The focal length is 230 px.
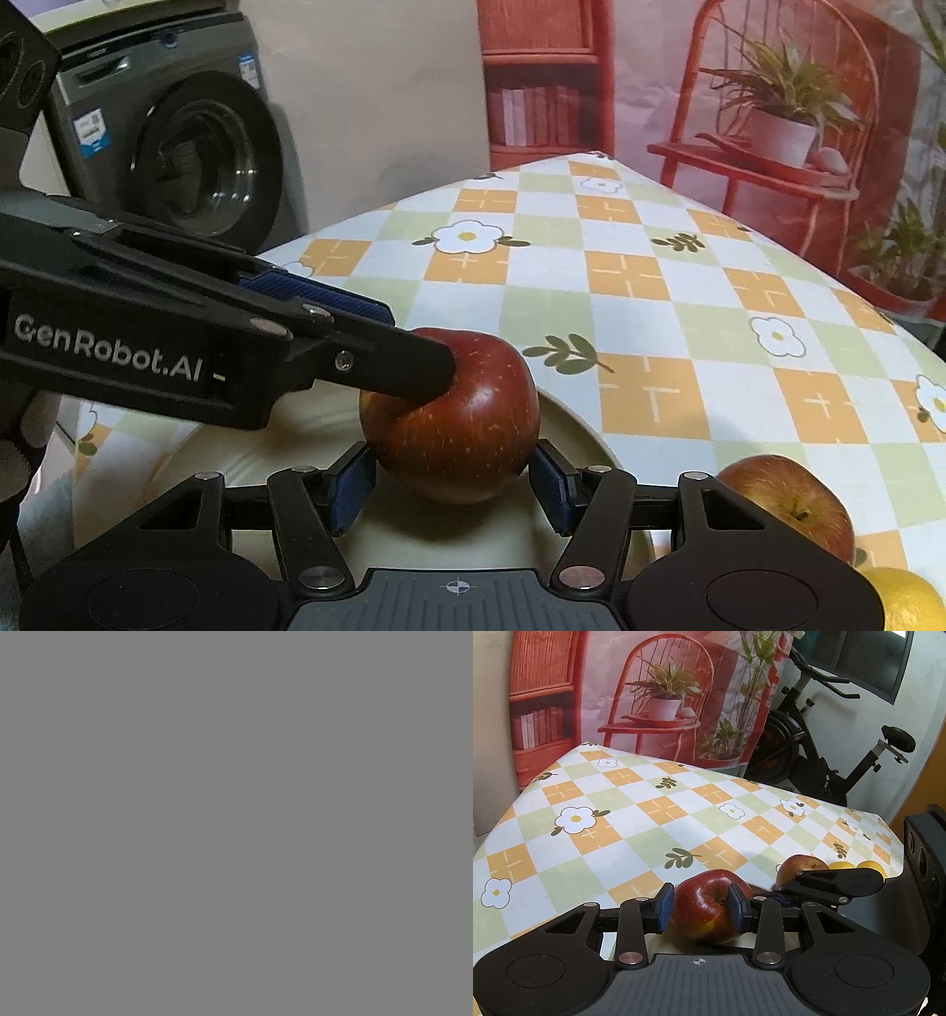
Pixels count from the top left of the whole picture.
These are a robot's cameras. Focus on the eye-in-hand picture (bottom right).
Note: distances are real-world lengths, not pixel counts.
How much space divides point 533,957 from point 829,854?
0.416 metres

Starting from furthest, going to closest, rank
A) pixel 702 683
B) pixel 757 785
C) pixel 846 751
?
pixel 846 751, pixel 702 683, pixel 757 785

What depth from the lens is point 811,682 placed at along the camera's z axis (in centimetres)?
132.0

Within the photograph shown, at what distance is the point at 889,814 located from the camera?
121.7cm

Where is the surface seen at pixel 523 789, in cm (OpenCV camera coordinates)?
(-56.4, -11.2, 54.5)

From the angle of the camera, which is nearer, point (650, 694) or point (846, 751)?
point (650, 694)

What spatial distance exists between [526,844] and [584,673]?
539mm

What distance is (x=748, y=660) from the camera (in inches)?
34.99

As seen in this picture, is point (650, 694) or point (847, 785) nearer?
point (650, 694)

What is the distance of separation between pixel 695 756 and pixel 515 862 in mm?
953

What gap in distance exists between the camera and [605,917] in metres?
0.088

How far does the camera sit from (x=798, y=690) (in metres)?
1.167

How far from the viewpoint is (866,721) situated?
3.791 feet

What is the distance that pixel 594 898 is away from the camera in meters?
0.197

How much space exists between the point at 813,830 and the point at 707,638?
2.553ft

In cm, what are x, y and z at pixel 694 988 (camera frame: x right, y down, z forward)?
(-0.3, 3.9, 4.6)

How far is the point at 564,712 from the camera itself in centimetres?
51.6
